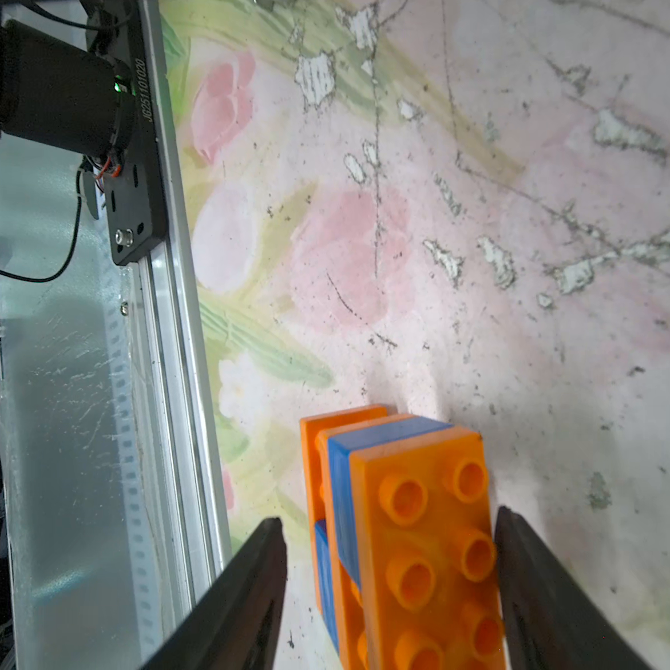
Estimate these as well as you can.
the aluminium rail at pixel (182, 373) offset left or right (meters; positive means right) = -0.14
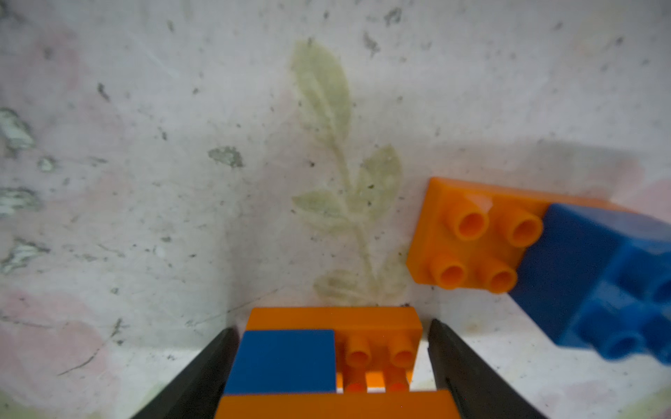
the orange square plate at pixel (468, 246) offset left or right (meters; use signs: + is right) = 0.04
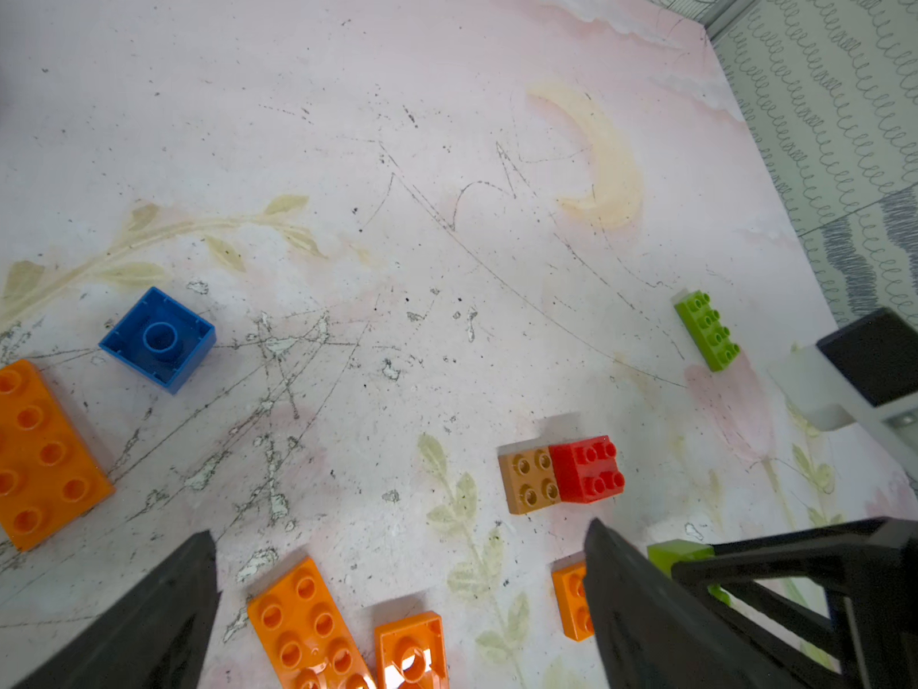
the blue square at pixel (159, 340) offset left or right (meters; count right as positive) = -0.11
